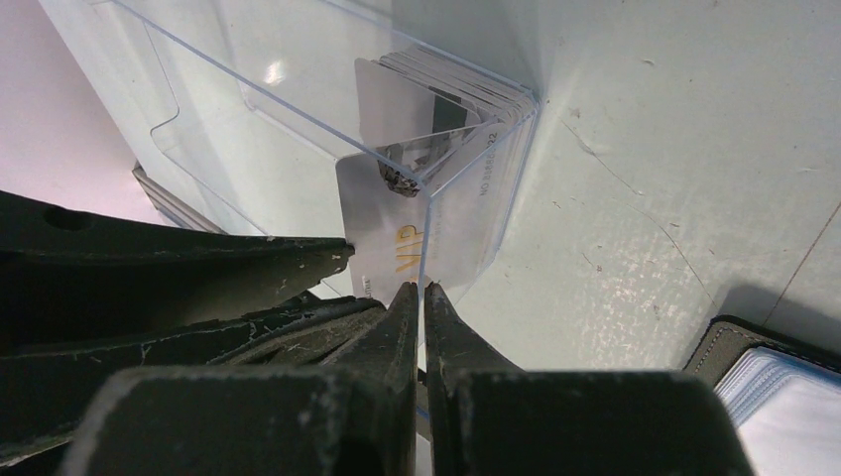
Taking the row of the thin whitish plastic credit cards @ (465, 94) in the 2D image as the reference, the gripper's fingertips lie below it.
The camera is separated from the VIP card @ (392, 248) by 14.4 cm.
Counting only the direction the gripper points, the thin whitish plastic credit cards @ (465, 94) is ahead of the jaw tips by 4.0 cm.
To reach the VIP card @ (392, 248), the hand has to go left.
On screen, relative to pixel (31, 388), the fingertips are higher.
